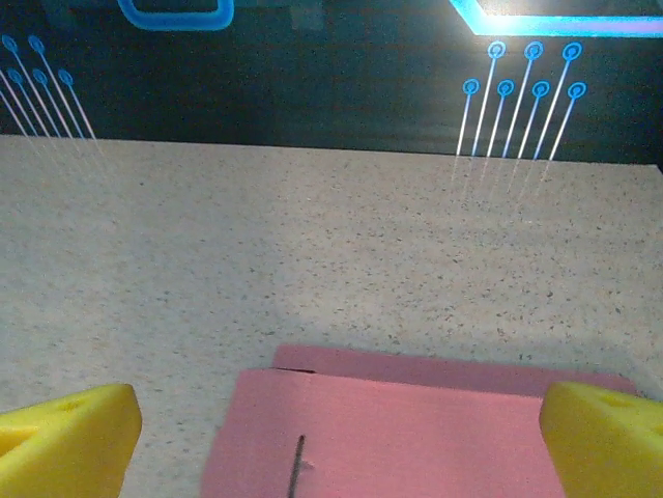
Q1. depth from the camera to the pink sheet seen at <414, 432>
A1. ~27.2 cm

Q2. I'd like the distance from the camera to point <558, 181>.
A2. ~46.1 cm

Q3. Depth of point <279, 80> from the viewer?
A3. ~47.4 cm

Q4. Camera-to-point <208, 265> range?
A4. ~38.9 cm

